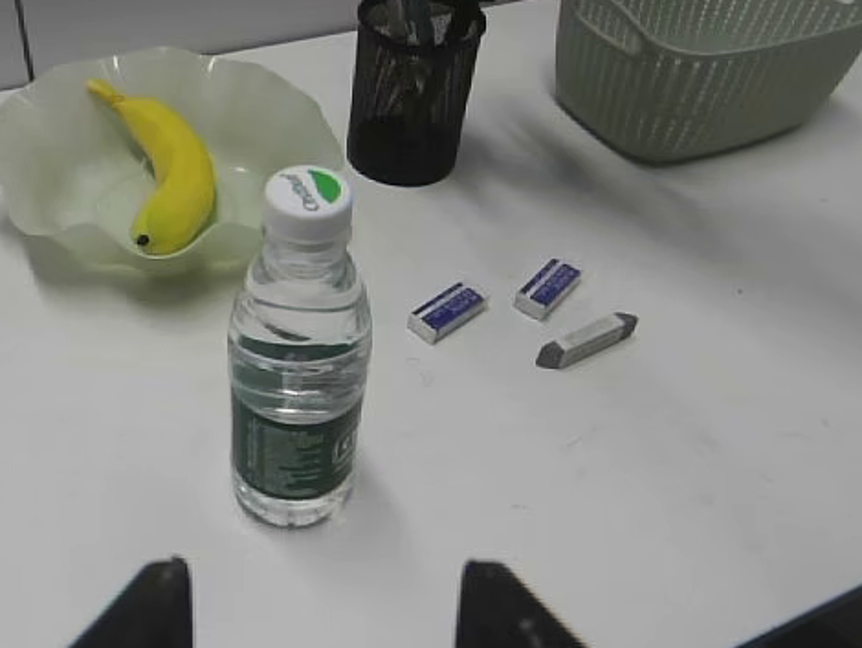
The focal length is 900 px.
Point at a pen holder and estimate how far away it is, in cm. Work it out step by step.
Position in the image: (409, 87)
Edge pixels: (354, 83), (469, 92)
Size in pixels = sqrt((469 - 354)^2 + (92 - 83)^2) = 115 px
Physical size: about 7.4 cm
Distance = focal length * physical size / size in pixels = 900 * 7.4 / 115 = 57.9 cm
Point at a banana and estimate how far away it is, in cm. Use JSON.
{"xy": [178, 210], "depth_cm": 50.8}
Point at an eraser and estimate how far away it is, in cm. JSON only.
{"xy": [439, 316], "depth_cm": 50.9}
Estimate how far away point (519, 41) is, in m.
0.765
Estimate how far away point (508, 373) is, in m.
0.497
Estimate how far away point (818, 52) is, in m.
0.596
